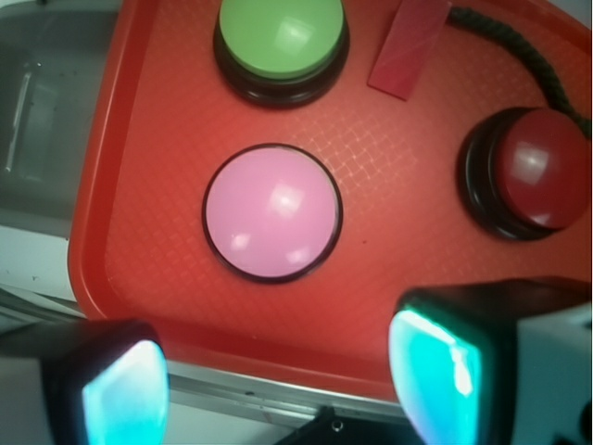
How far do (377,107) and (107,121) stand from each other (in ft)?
0.56

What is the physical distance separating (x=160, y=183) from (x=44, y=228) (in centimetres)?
9.1

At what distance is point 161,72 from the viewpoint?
198 millimetres

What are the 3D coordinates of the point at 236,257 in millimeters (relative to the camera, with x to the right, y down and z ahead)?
(-24, 16, 166)

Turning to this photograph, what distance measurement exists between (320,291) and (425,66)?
164mm

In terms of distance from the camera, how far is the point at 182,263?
0.20 metres

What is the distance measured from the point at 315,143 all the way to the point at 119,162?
129 mm

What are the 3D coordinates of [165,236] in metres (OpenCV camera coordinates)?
(-0.076, 0.006, 0.198)

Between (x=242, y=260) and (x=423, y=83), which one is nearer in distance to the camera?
(x=242, y=260)

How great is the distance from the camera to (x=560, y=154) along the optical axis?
15.9 cm

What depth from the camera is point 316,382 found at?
185 millimetres

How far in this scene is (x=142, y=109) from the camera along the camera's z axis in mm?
199

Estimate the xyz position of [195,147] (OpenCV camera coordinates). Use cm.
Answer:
(-5.6, -5.1, 19.8)

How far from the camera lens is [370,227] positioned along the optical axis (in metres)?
0.20

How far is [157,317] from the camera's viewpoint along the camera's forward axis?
0.20 m

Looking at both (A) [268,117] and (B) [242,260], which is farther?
(A) [268,117]

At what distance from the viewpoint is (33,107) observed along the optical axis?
0.672ft

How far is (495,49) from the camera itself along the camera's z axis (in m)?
0.20

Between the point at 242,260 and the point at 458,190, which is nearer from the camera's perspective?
the point at 242,260

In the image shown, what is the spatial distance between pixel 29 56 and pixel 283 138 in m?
0.20

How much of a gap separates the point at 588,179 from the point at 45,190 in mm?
348
